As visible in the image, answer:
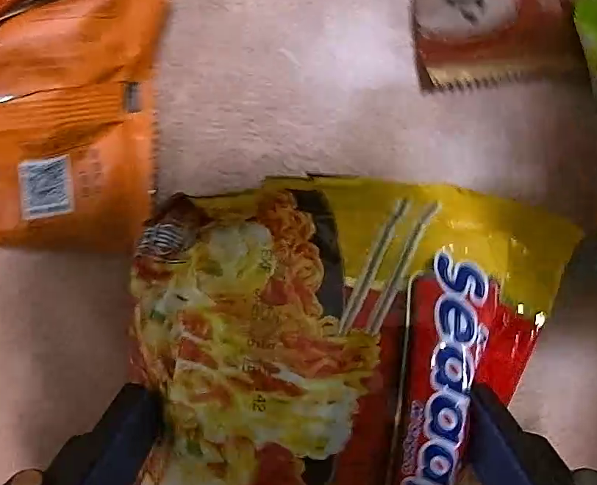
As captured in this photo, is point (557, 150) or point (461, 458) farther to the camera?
point (557, 150)

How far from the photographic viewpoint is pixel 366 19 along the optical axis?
13.3 cm

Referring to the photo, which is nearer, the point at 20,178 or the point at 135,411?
the point at 135,411

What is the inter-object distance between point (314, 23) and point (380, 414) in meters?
0.116

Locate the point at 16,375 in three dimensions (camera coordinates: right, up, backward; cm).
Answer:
(-10.2, -4.7, -13.5)

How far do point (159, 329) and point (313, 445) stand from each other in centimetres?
4.0

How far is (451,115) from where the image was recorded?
0.130 metres

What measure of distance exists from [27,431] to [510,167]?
189 mm

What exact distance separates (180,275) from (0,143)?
0.311 ft

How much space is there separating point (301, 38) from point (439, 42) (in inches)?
1.71

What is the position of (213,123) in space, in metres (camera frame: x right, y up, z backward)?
(-0.026, 0.037, -0.134)

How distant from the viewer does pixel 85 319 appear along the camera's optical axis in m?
0.135

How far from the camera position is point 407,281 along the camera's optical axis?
8.5 centimetres

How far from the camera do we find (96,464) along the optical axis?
0.072 meters

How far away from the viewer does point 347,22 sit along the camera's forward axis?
13.4 centimetres

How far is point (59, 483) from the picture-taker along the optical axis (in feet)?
0.217

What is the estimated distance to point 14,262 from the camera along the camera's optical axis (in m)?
0.137

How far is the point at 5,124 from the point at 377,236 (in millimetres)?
129

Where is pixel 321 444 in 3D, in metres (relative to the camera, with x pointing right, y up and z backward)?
(0.005, -0.040, -0.083)

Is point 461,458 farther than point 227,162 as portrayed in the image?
No

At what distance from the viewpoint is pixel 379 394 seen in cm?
8.4
